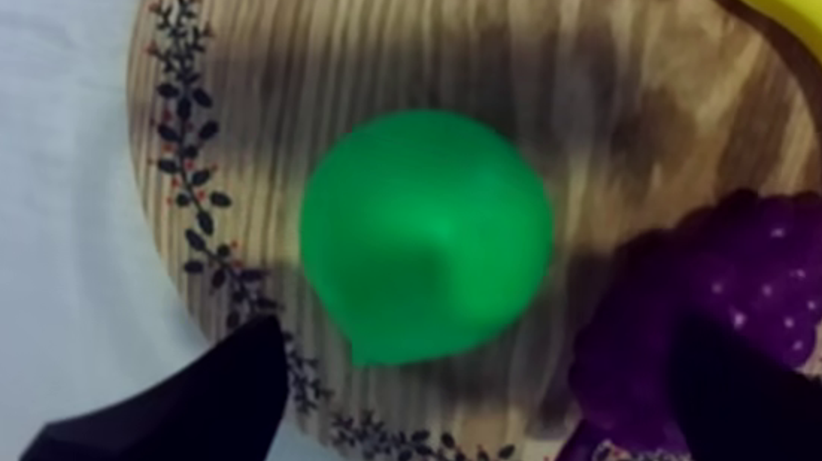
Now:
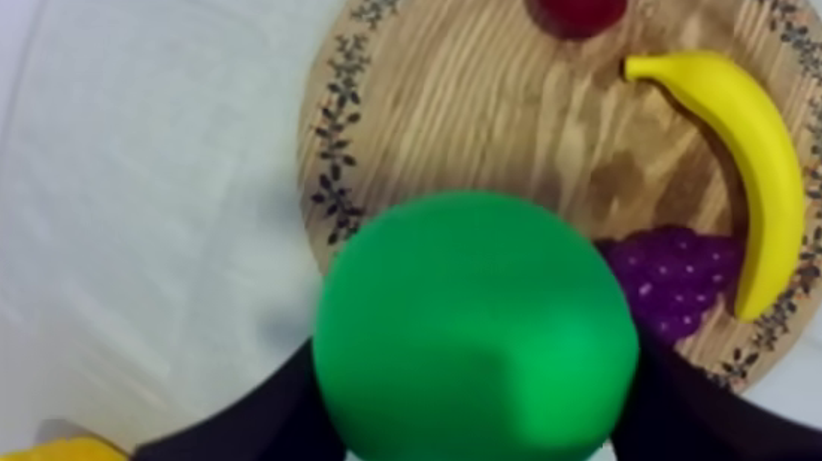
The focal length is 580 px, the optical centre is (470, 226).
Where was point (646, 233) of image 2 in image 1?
[710, 211]
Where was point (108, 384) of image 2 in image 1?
out of view
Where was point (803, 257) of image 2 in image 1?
out of view
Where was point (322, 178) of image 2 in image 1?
[190, 235]
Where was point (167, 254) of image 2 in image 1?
[47, 365]
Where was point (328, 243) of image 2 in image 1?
[228, 327]
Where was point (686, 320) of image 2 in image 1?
[797, 345]
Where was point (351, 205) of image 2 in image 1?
[242, 266]
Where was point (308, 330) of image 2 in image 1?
hidden
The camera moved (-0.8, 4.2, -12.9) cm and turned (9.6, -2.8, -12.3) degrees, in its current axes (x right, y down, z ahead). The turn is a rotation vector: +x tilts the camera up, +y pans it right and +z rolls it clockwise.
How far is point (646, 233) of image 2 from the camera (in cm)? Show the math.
Same point in image 1: (710, 211)
Lens distortion: too large to triangulate
Depth ≈ 30.8 cm
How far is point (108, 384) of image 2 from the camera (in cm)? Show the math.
Same point in image 1: out of view, so can't triangulate
Depth ≈ 37.5 cm
